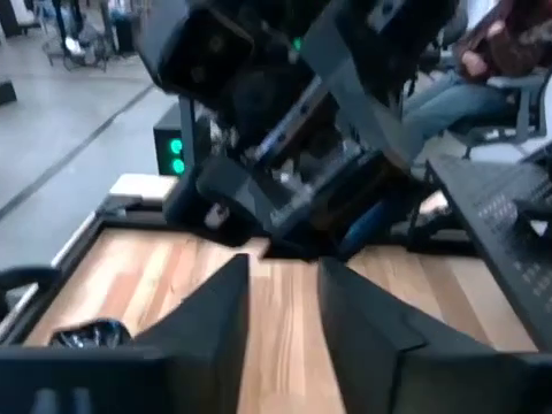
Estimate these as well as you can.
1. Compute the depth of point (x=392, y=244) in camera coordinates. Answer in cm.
Along the camera's viewing axis, point (x=392, y=244) is 59.7 centimetres out.
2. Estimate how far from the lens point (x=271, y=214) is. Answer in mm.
From the lens, point (x=271, y=214) is about 167 millimetres away.
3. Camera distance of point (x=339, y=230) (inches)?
Looking through the camera, point (x=339, y=230) is about 5.4 inches away.
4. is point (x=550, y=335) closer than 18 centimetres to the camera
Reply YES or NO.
NO
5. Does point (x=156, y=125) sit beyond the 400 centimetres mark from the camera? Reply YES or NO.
NO
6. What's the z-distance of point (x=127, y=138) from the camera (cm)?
In camera coordinates, point (x=127, y=138) has a depth of 311.6 centimetres.
